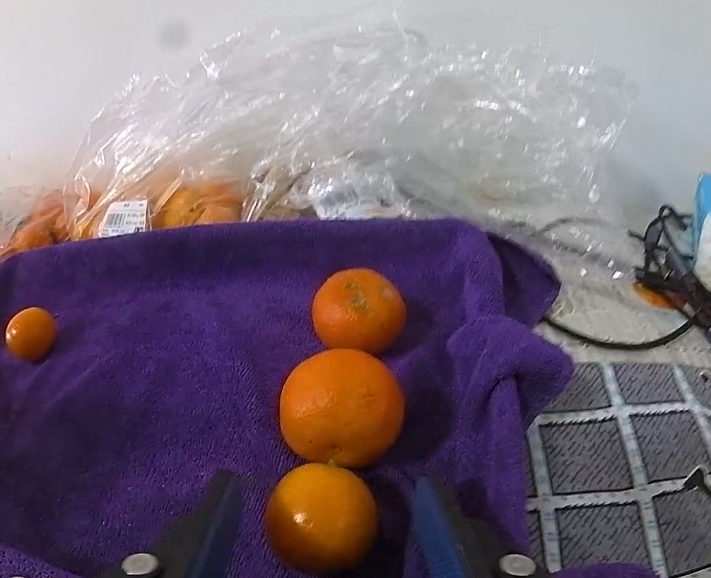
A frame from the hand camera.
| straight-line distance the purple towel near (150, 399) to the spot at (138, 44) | 13.3 inches |
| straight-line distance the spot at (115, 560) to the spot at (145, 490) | 1.2 inches |
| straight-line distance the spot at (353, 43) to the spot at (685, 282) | 11.5 inches |
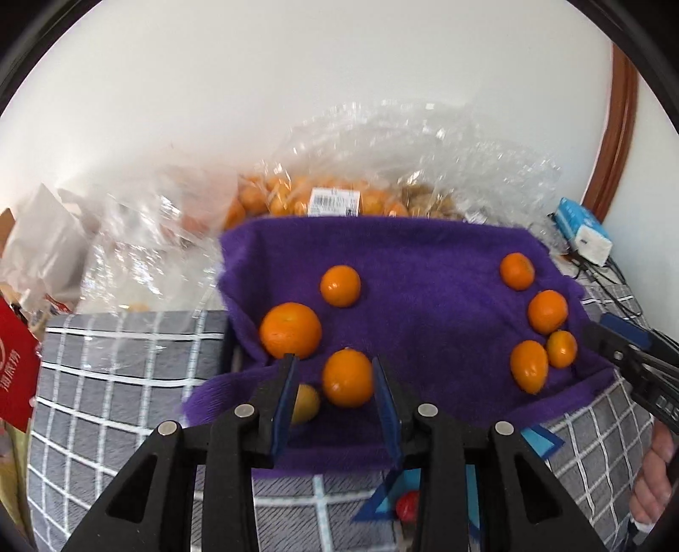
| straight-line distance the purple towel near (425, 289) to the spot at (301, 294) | 4.3 inches |
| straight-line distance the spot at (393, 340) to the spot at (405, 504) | 4.6 inches |
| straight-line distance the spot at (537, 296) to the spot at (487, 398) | 4.4 inches |
